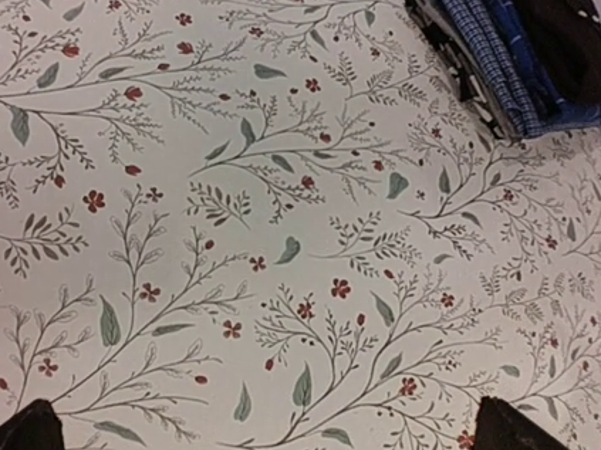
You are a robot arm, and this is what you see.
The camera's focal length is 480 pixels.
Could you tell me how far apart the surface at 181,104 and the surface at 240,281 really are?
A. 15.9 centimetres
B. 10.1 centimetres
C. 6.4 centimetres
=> A
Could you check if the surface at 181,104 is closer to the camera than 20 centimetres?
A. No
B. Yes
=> A
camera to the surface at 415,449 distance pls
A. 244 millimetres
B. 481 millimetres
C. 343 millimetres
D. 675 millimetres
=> C
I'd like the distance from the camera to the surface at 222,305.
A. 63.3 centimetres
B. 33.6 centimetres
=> B
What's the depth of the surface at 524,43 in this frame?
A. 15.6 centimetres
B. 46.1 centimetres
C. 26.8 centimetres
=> B
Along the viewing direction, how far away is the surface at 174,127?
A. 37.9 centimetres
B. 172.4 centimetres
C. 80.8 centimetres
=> A
